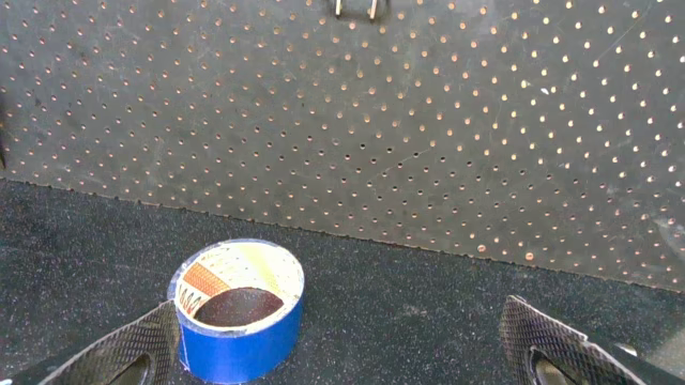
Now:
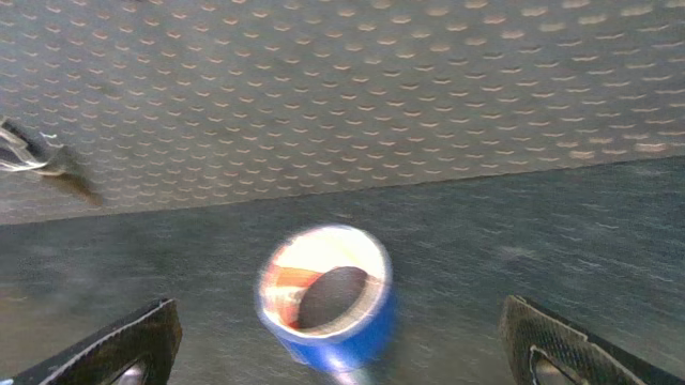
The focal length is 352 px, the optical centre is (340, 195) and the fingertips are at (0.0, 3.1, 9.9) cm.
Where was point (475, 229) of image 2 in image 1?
[384, 284]
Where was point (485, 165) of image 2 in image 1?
[402, 234]
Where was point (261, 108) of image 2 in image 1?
[227, 122]
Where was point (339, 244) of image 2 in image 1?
[261, 259]
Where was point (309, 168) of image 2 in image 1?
[250, 192]
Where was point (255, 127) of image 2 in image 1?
[213, 138]
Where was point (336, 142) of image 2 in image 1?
[284, 176]
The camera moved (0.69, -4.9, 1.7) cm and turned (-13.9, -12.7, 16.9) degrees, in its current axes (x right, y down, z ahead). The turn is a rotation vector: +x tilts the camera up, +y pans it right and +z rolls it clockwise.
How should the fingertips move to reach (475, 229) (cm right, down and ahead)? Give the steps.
Match in image 1: (384, 284)
Lens distortion: small
Corrected for the turn = (384, 284) rotated by (13.9, 12.7, -16.9) degrees = (476, 171)
Disparity in y = 171 − 229 = -58 px
Pixels from centre = 171 − 195 = -24 px
Depth = (focal length × move down − pixels from centre × move ahead) ÷ disparity = (352 × (-4.9) − (-24) × 1.7) ÷ (-58) = (-1724.8 − (-40.8)) ÷ (-58) = -1684 ÷ (-58) = 29.0 cm
Right of the camera = (x − centre x) × depth ÷ focal length = (475 − 340) × 29.0 ÷ 352 = 11.1 cm
Down from the camera = (y − centre y) × depth ÷ focal length = (229 − 195) × 29.0 ÷ 352 = 2.8 cm
Offset = (right, down, depth) − fingertips = (11.1, 2.8, 29.0) − (0.0, 3.1, 9.9) = (11.1, -0.3, 19.1) cm
Between the fingers? no
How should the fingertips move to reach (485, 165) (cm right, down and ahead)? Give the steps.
Match in image 1: (402, 234)
Lens distortion: small
Corrected for the turn = (402, 234) rotated by (13.9, 12.7, -16.9) degrees = (484, 115)
Disparity in y = 115 − 165 = -50 px
Pixels from centre = 115 − 195 = -80 px
Depth = (focal length × move down − pixels from centre × move ahead) ÷ disparity = (352 × (-4.9) − (-80) × 1.7) ÷ (-50) = (-1724.8 − (-136)) ÷ (-50) = -1588.8 ÷ (-50) = 31.8 cm
Right of the camera = (x − centre x) × depth ÷ focal length = (485 − 340) × 31.8 ÷ 352 = 13.1 cm
Down from the camera = (y − centre y) × depth ÷ focal length = (165 − 195) × 31.8 ÷ 352 = -2.7 cm
Offset = (right, down, depth) − fingertips = (13.1, -2.7, 31.8) − (0.0, 3.1, 9.9) = (13.1, -5.8, 21.9) cm
Between the fingers? no
